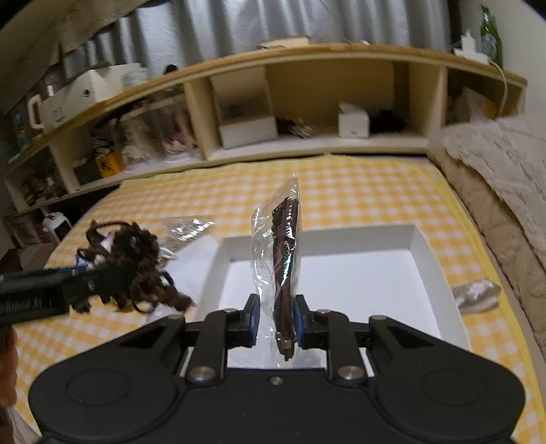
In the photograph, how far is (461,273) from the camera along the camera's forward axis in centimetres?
33.0

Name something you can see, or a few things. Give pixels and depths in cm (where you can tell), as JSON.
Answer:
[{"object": "box", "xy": [439, 274], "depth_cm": 28.3}, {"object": "yellow checked bedcover", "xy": [341, 191], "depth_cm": 53.0}, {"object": "clear bag", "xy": [278, 260]}, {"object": "small silvery wrapper", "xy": [476, 293], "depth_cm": 28.1}, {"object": "wooden shelf", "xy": [307, 98], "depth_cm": 77.5}, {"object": "beige blanket", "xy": [501, 177]}]

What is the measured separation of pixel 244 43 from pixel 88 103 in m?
0.57

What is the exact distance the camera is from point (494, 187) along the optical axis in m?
0.32

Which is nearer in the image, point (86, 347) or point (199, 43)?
point (86, 347)

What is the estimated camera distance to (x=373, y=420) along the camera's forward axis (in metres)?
0.04

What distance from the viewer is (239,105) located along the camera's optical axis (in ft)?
2.53

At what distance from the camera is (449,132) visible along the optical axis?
473 mm

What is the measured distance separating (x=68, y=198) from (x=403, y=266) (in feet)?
4.10

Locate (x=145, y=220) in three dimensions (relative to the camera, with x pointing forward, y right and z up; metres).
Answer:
(0.552, -0.321, 0.040)

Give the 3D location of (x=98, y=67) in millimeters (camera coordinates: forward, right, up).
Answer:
(495, -554, 521)

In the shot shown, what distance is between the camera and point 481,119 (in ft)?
1.85

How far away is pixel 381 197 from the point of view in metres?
0.50

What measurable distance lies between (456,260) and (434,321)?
139 millimetres

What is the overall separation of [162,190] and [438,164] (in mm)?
745

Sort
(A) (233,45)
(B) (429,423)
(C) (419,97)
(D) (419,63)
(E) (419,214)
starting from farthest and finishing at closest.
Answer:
(A) (233,45) > (C) (419,97) > (D) (419,63) > (E) (419,214) > (B) (429,423)

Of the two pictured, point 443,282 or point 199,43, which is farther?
point 199,43

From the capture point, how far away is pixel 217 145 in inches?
30.01
